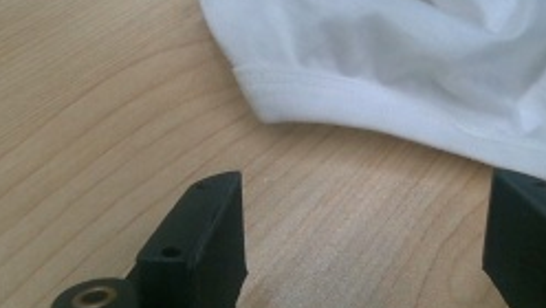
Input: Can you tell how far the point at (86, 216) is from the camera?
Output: That's 142mm.
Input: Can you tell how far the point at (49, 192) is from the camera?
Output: That's 147mm.
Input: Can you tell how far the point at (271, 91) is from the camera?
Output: That's 146mm.
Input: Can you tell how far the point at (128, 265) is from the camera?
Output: That's 133mm.
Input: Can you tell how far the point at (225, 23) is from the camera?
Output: That's 164mm.
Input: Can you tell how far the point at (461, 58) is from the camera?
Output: That's 134mm.
